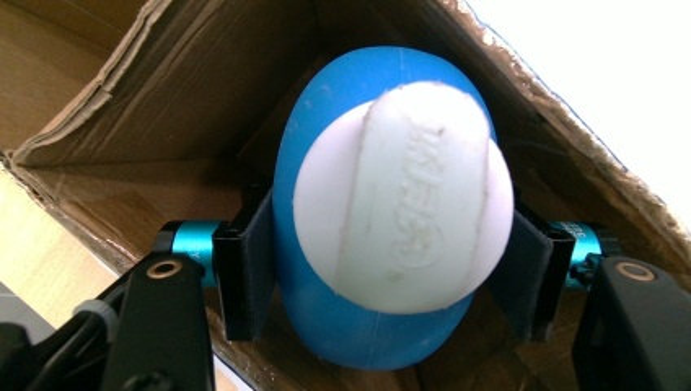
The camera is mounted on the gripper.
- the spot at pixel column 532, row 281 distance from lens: 79 mm.
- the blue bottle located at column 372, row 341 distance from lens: 87 mm.
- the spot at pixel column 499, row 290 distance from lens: 94 mm.
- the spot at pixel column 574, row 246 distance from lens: 75 mm.
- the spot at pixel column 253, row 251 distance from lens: 81 mm.
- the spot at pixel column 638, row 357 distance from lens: 53 mm.
